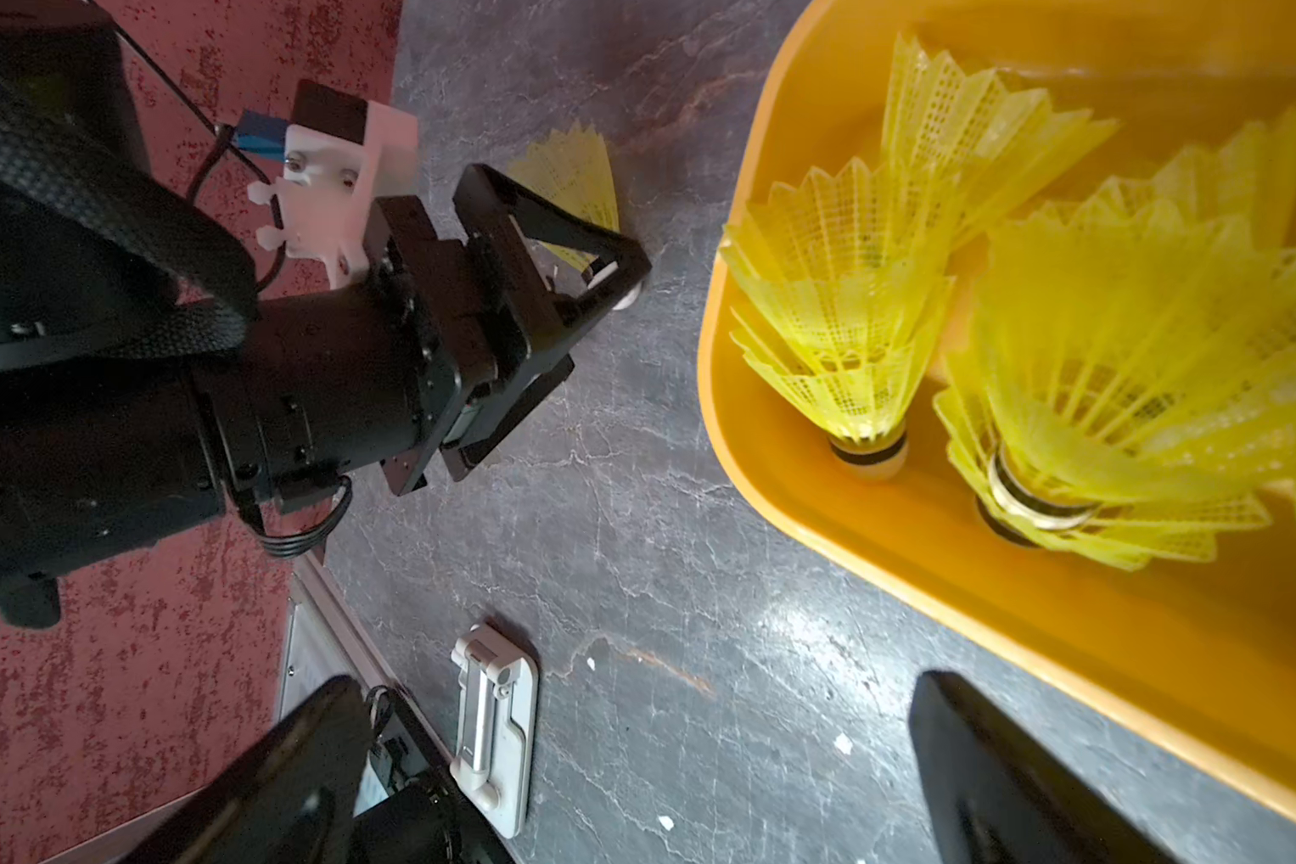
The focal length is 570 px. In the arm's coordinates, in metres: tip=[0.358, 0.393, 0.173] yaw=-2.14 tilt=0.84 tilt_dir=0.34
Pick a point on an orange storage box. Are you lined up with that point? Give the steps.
Orange storage box: at (1182, 8)
Going straight down, the gripper lands at: (850, 581)
Offset right in the picture: about 0.071 m
Offset up in the picture: about 0.139 m
Picture right, in the arm's axes = (cos(yaw), sin(yaw)) = (cos(-2.14), sin(-2.14)) = (-0.539, -0.842)
Picture up, in the arm's axes = (-sin(yaw), cos(yaw)) = (0.842, -0.539)
Move = offset right * picture right + offset up * picture up = 0.071 * (-0.539, -0.842) + 0.139 * (0.842, -0.539) = (0.079, -0.135) m
Goal = tip + move = (0.358, 0.393) + (0.079, -0.135) = (0.437, 0.258) m
Distance to move = sqrt(0.079^2 + (-0.135)^2) = 0.156 m
Lined up (within 0.02 m)? 0.156 >= 0.02, so no
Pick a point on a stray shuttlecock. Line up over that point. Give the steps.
Stray shuttlecock: at (865, 356)
Going straight down, the gripper lands at: (850, 581)
Offset right in the picture: about 0.006 m
Offset up in the picture: about 0.060 m
Picture right, in the arm's axes = (cos(yaw), sin(yaw)) = (cos(-2.14), sin(-2.14)) = (-0.539, -0.842)
Picture up, in the arm's axes = (-sin(yaw), cos(yaw)) = (0.842, -0.539)
Move = offset right * picture right + offset up * picture up = 0.006 * (-0.539, -0.842) + 0.060 * (0.842, -0.539) = (0.047, -0.037) m
Goal = tip + move = (0.358, 0.393) + (0.047, -0.037) = (0.405, 0.356) m
Distance to move = sqrt(0.047^2 + (-0.037)^2) = 0.060 m
Lined up before moving (within 0.02 m)? 0.060 >= 0.02, so no
